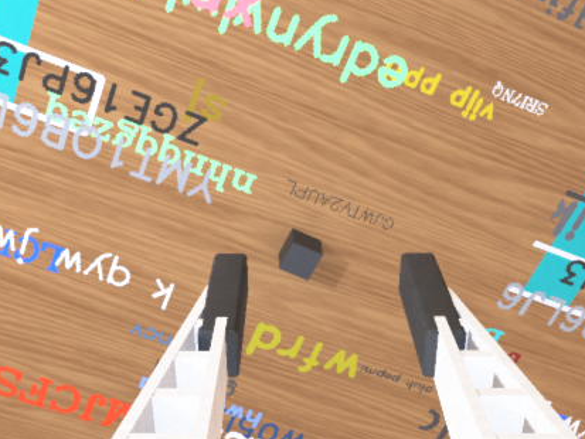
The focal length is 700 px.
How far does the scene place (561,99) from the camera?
430 millimetres

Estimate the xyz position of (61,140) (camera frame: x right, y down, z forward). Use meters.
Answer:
(-0.142, -0.048, 0.432)

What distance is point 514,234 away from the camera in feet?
1.536

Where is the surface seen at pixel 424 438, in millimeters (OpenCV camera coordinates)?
(101, 168, 541)

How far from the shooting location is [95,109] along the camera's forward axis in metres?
0.425

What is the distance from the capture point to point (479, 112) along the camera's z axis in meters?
0.432

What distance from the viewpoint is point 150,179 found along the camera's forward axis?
44.5 cm

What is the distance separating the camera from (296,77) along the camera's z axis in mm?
420

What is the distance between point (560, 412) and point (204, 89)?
0.357 meters

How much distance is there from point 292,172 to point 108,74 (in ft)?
0.413

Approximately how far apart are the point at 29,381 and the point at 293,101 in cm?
28.3

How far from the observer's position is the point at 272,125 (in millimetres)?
432

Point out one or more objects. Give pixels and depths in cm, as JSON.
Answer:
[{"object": "cube", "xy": [300, 254], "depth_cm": 44.7}]

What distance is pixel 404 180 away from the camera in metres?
0.450

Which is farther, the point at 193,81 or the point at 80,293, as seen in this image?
the point at 80,293

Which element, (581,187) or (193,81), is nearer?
(193,81)
